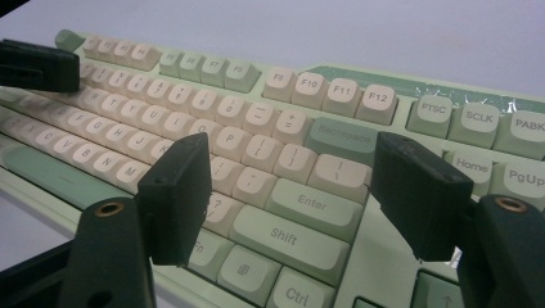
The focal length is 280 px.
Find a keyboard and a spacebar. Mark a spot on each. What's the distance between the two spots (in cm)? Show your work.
Keyboard: pixel (301, 247), depth ≈ 11.3 cm
Spacebar: pixel (59, 179), depth ≈ 15.7 cm
Gap across the image ≈ 13.4 cm
Depth gap = 15.7 - 11.3 = 4.4 cm
Total distance = √(gap across the image² + depth gap²) = √(13.4² + 4.4²) = 14.1 cm
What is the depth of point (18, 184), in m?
0.167
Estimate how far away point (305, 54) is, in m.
0.234
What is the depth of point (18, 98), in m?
0.205
